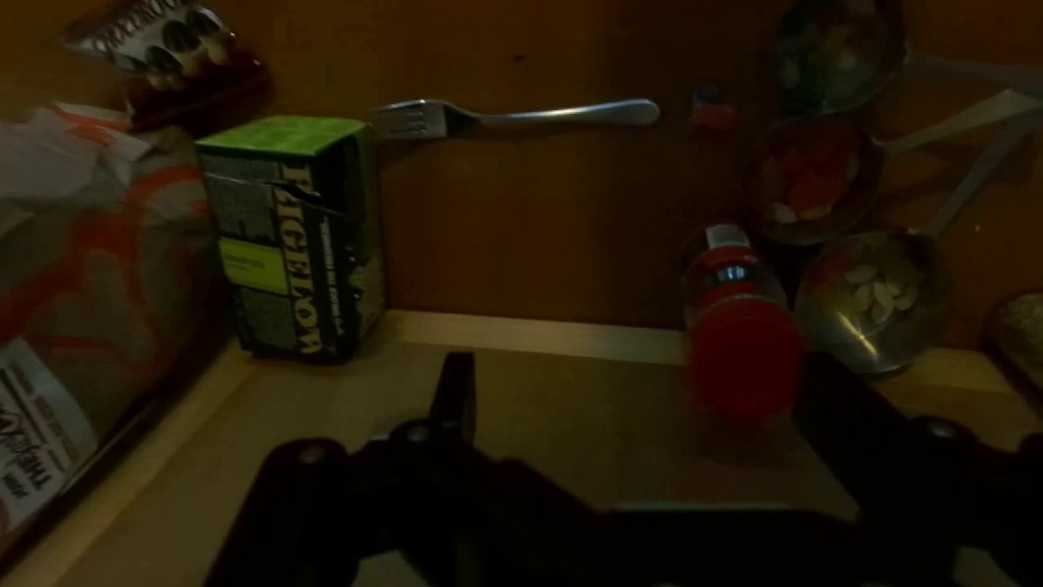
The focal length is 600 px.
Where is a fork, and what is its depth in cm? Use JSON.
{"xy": [522, 116], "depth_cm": 36.5}
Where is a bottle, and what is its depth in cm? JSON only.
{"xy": [745, 358], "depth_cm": 25.6}
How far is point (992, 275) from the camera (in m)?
0.36
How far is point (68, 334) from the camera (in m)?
0.29
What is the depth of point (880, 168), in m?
0.32
